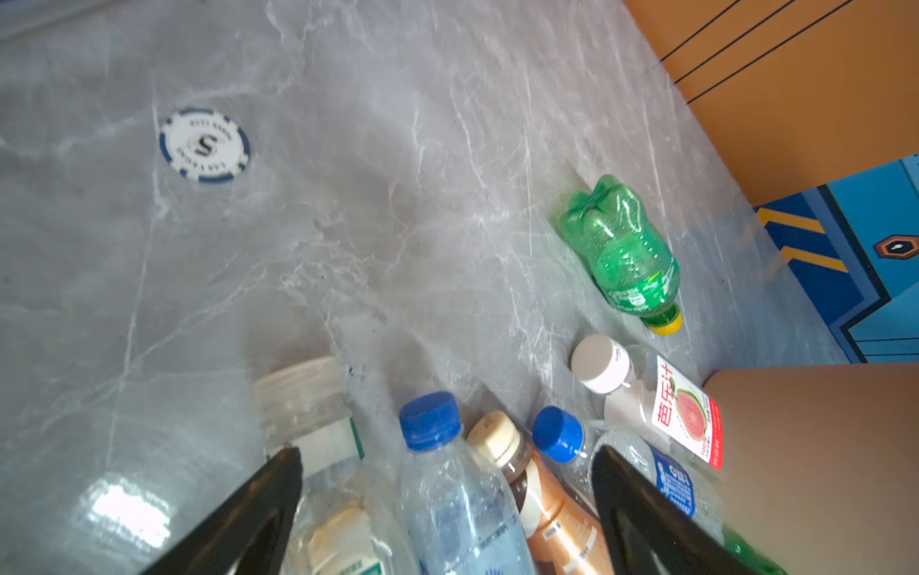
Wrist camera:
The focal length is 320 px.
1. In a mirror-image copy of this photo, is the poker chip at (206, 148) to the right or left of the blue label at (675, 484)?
right
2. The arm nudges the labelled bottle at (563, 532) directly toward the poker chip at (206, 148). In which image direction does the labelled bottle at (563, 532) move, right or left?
left
